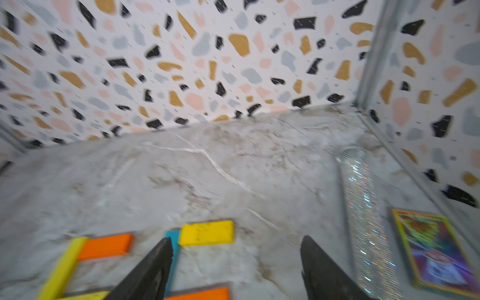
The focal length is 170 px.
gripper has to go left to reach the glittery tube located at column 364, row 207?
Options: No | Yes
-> No
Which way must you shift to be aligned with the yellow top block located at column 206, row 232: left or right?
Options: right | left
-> left
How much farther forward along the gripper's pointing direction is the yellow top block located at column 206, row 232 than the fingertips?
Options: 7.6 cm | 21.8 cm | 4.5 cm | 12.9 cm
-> 12.9 cm
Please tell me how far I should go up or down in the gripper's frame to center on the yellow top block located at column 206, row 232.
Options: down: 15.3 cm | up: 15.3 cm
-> down: 15.3 cm
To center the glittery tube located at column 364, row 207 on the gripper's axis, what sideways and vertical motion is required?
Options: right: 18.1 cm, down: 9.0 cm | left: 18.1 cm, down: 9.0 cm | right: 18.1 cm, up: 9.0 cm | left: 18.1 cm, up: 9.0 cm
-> right: 18.1 cm, down: 9.0 cm
